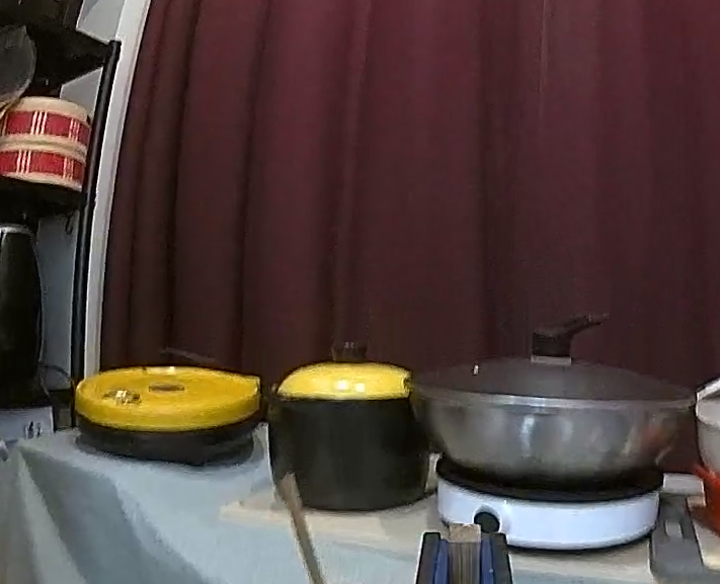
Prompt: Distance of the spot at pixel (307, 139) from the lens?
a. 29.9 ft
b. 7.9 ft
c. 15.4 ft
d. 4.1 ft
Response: d

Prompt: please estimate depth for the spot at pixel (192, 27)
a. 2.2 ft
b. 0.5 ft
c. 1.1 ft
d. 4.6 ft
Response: d

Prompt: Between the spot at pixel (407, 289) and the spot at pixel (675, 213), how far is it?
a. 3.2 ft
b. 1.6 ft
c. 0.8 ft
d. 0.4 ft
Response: b

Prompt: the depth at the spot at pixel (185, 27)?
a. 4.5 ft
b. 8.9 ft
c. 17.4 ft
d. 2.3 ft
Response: a

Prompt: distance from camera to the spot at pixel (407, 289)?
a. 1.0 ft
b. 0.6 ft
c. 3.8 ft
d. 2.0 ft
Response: c

